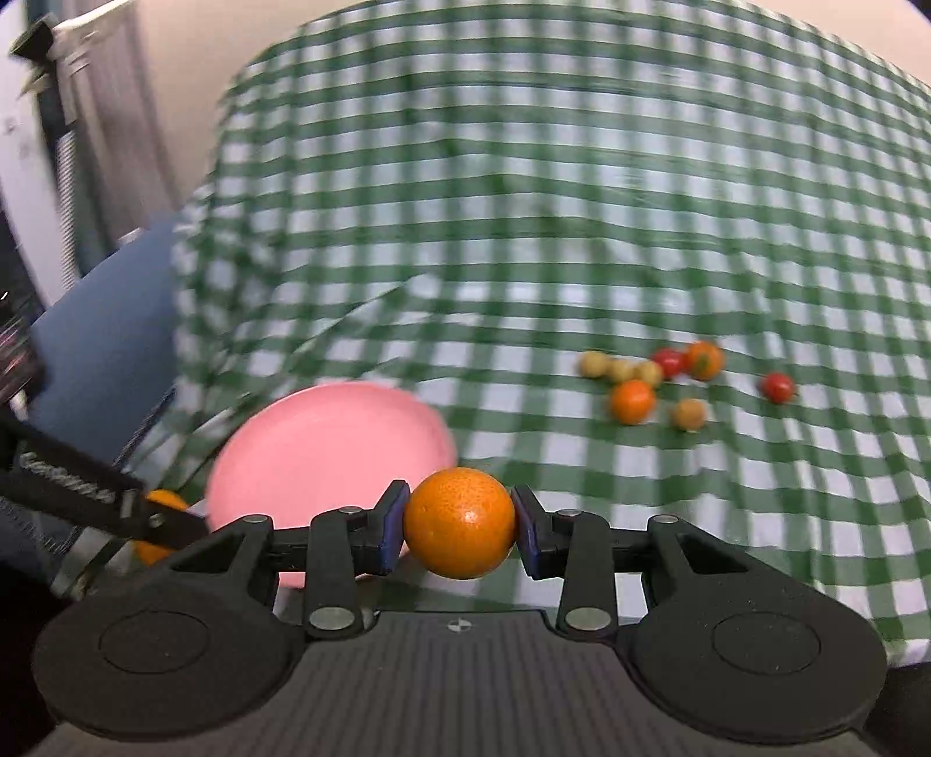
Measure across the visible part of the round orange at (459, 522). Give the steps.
Actual span: about 3.3 cm
Edge pixels: (459, 467), (459, 579)
Span in pixels = 579 - 467 = 112 px
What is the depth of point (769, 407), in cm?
34.9
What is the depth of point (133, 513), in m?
0.105
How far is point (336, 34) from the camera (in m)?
0.483
